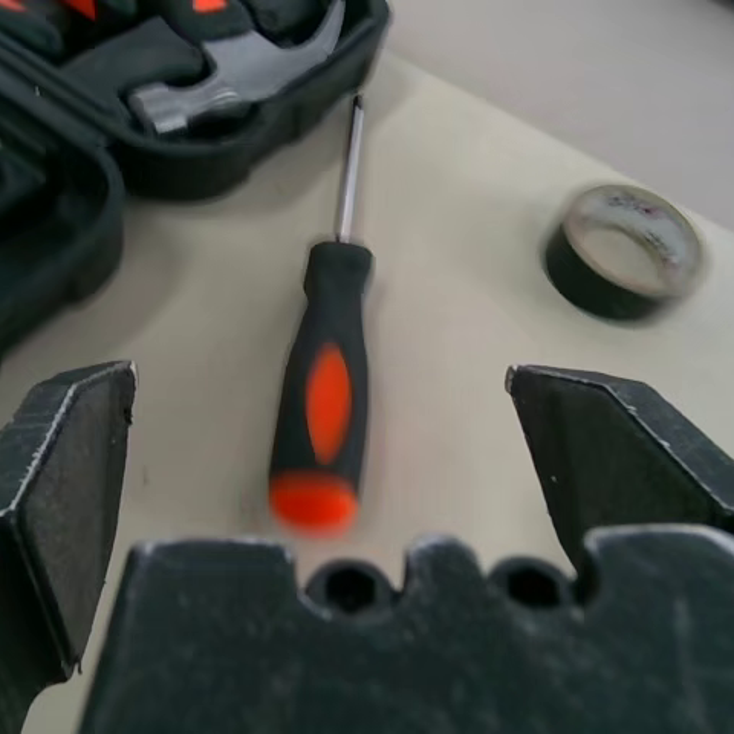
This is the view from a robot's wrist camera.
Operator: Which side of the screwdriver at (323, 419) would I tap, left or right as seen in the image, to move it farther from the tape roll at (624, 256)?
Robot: right
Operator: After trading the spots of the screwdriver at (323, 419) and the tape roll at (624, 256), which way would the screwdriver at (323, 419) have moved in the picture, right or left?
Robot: right
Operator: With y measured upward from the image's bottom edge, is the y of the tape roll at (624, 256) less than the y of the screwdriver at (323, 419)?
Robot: no
